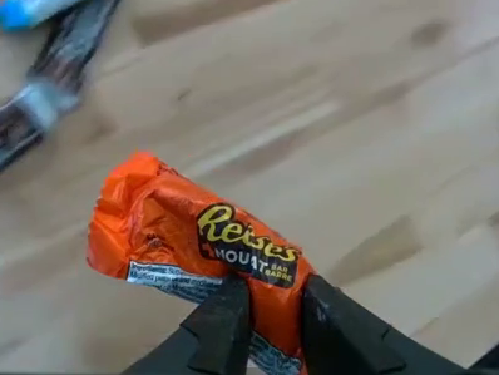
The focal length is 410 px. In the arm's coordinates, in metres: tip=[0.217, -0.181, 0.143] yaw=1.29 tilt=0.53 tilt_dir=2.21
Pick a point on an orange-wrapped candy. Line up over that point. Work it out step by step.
Orange-wrapped candy: pixel (194, 248)
Spot straight below the gripper: (175, 270)
Offset right in the image ≈ -0.022 m, ignoring height (the point only appears right of the landing spot because of the viewpoint)
Offset up in the image ≈ 0.012 m
Image right, in the arm's axes = (cos(yaw), sin(yaw)) = (cos(1.29), sin(1.29)) = (0.277, 0.961)
Image up, in the arm's axes = (-sin(yaw), cos(yaw)) = (-0.961, 0.277)
Move = offset right × image right + offset up × image up = -0.022 × (0.277, 0.961) + 0.012 × (-0.961, 0.277) = (-0.018, -0.018) m
Target = tip + move = (0.217, -0.181) + (-0.018, -0.018) = (0.199, -0.199) m
Distance to move = √((-0.018)² + (-0.018)²) = 0.025 m
Lined up already (within 0.02 m)? 0.025 ≥ 0.02, so no
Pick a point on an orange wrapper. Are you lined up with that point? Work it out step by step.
Orange wrapper: pixel (263, 325)
Spot straight below the gripper: (175, 270)
Offset right in the image ≈ -0.008 m, ignoring height (the point only appears right of the landing spot because of the viewpoint)
Offset up in the image ≈ -0.006 m
Image right, in the arm's axes = (cos(yaw), sin(yaw)) = (cos(1.29), sin(1.29)) = (0.277, 0.961)
Image up, in the arm's axes = (-sin(yaw), cos(yaw)) = (-0.961, 0.277)
Move = offset right × image right + offset up × image up = -0.008 × (0.277, 0.961) + (-0.006) × (-0.961, 0.277) = (0.004, -0.009) m
Target = tip + move = (0.217, -0.181) + (0.004, -0.009) = (0.221, -0.190) m
Distance to move = √(0.004² + (-0.009)²) = 0.010 m
Lined up (within 0.02 m)? 0.010 < 0.02, so yes
